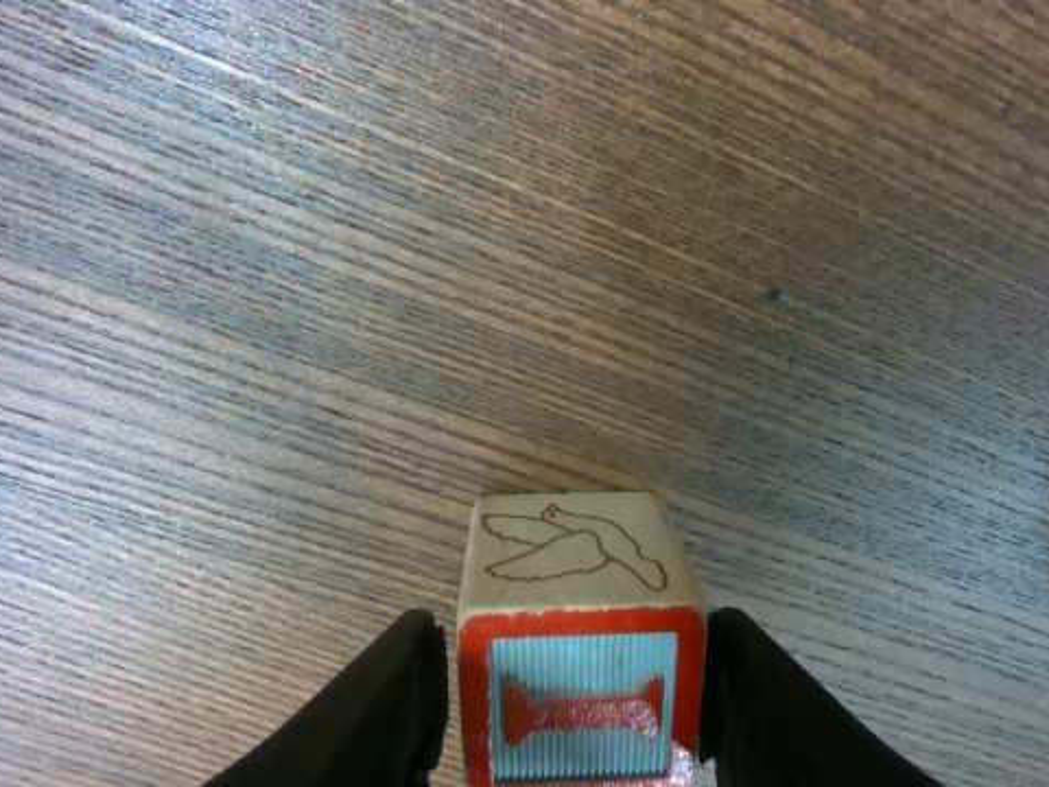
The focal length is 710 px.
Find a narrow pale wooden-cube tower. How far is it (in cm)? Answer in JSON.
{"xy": [582, 615], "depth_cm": 8.4}
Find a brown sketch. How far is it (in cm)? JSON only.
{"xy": [582, 543], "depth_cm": 9.8}
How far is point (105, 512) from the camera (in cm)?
10.9
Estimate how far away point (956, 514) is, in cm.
11.9
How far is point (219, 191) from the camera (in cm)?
9.6
